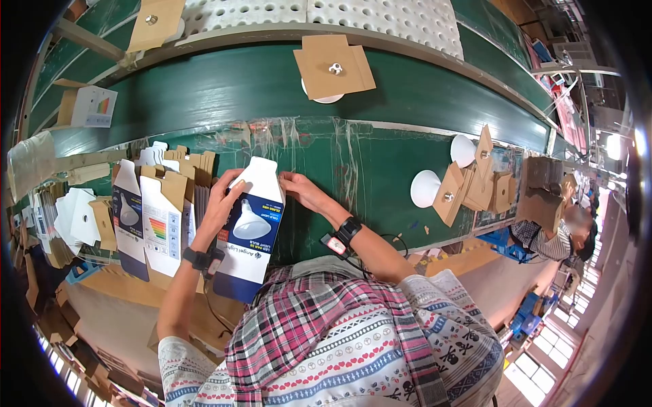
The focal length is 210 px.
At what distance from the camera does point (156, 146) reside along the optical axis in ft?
1.352

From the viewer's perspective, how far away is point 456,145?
575 mm

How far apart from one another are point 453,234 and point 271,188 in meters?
0.684

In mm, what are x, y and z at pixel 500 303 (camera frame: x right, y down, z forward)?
(2515, 1530, 1839)

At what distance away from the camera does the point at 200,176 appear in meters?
0.455

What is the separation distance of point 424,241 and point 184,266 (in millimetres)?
696

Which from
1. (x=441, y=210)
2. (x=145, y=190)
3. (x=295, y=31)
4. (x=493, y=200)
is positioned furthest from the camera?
(x=493, y=200)

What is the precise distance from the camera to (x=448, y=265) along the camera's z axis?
5.228 feet

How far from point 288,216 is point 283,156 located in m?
0.161

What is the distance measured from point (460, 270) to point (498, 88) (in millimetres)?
1759

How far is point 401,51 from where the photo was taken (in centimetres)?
43.8

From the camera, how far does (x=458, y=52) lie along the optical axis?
486 millimetres

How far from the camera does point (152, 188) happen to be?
13.71 inches

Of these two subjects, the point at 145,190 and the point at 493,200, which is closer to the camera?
the point at 145,190

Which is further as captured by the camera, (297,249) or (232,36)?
(297,249)

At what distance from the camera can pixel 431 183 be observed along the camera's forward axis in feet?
1.865

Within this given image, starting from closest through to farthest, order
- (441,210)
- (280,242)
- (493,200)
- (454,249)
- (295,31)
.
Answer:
(295,31) < (441,210) < (280,242) < (493,200) < (454,249)

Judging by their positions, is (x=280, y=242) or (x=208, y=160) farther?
(x=280, y=242)

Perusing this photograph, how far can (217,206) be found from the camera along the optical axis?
35.5 centimetres

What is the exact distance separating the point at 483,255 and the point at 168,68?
9.359ft

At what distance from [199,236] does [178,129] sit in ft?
0.980

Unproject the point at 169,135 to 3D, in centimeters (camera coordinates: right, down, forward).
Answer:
(-40.2, -15.7, 42.5)

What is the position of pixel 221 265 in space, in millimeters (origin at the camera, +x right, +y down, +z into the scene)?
(-229, 160, 415)
